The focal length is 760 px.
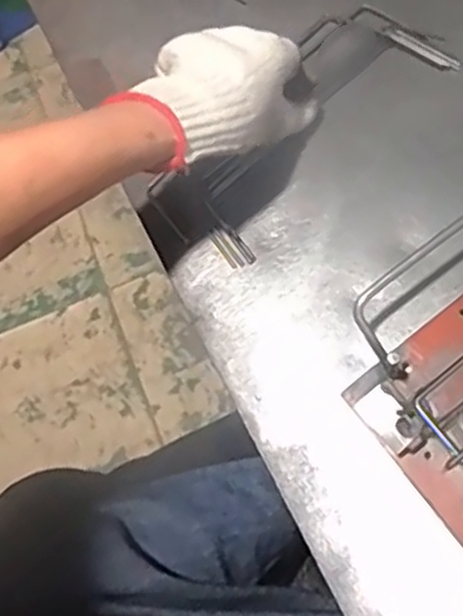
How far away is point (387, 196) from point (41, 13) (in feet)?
1.029

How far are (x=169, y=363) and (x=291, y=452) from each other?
78.4cm

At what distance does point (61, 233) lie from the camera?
1.328 meters

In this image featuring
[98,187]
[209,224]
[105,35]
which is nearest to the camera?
[98,187]

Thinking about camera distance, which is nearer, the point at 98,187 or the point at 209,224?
the point at 98,187

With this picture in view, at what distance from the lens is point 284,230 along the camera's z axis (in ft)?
1.672

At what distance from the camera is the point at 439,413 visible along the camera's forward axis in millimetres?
442

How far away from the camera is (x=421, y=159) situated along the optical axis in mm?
506

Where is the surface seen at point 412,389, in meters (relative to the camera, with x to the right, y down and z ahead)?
(0.108, 0.048, 0.448)

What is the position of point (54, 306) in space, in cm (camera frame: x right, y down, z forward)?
(-28.0, -0.7, 129.7)

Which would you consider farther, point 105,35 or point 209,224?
point 105,35

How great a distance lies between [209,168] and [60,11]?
0.188 m

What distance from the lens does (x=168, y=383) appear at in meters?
1.227

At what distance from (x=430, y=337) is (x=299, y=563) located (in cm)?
25.6

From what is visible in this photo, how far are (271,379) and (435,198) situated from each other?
6.32 inches

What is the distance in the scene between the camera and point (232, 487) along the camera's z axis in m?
0.574

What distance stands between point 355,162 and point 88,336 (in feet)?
2.719

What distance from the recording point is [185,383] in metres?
1.223

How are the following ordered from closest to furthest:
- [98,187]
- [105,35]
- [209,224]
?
[98,187]
[209,224]
[105,35]

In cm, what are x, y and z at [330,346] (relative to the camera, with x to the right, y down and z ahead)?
(6.3, 2.3, 47.8)

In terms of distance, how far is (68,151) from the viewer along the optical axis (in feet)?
1.293

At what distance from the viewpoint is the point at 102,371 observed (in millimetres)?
1244
